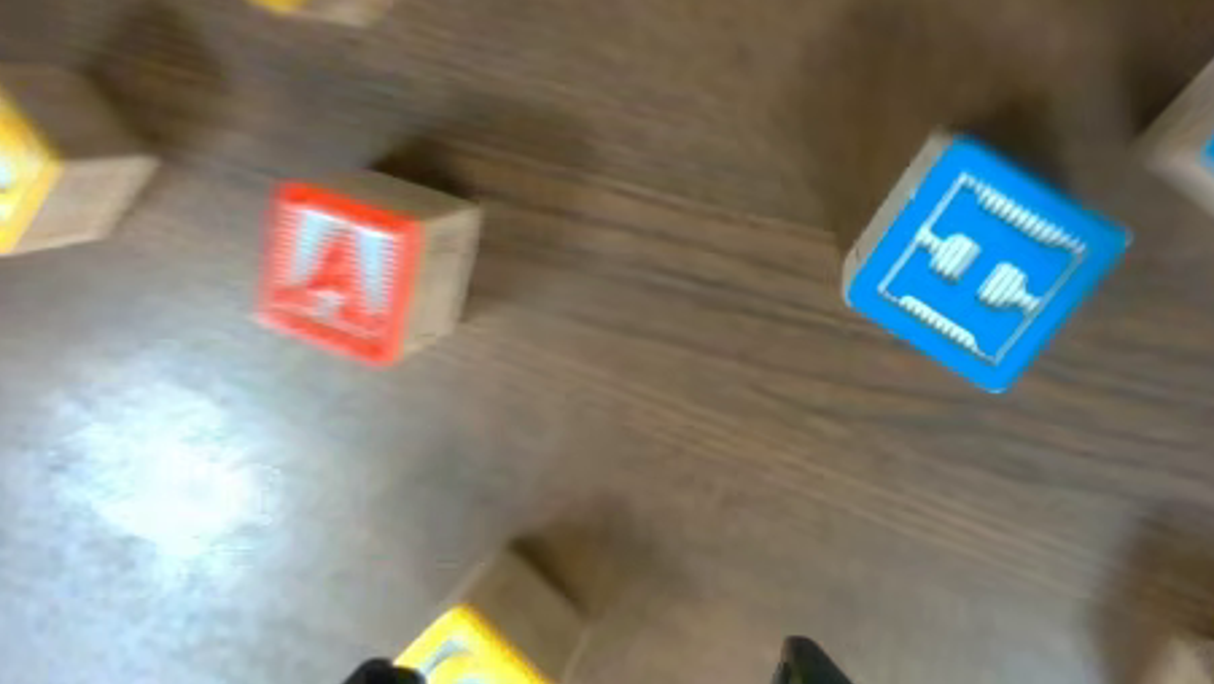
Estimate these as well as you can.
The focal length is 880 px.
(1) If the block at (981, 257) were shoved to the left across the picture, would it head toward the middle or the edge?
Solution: The middle.
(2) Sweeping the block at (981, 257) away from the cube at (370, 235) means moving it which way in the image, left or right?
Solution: Right.
